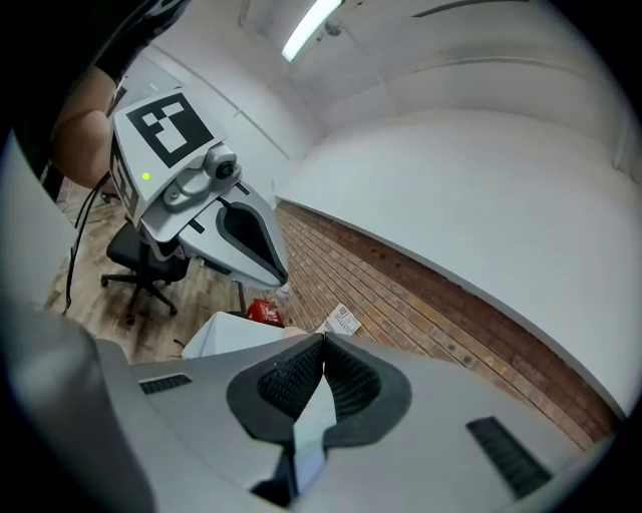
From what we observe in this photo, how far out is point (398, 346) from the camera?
2.021ft

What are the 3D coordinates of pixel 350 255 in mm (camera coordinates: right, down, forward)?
(209, -6, 1079)

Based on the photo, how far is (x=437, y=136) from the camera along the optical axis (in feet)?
2.805

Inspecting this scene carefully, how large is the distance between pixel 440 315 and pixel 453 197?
1.962ft

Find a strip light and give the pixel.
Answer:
(311, 26)

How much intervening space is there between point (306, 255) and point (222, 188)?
51.02 inches

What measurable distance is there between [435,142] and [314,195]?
1239 mm

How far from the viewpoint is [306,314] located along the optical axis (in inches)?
42.06

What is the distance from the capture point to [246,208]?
5.08 inches

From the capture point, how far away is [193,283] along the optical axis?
1.434 metres

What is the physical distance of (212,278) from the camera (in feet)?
5.874

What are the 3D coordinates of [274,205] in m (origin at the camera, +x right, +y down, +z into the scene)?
(-0.907, -0.980, 2.754)

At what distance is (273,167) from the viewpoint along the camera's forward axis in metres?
2.500

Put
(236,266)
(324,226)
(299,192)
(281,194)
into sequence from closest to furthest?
(236,266)
(324,226)
(299,192)
(281,194)

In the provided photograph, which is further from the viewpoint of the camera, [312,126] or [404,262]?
[312,126]

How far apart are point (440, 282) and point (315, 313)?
0.791m

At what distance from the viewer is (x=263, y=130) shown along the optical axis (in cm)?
213.2
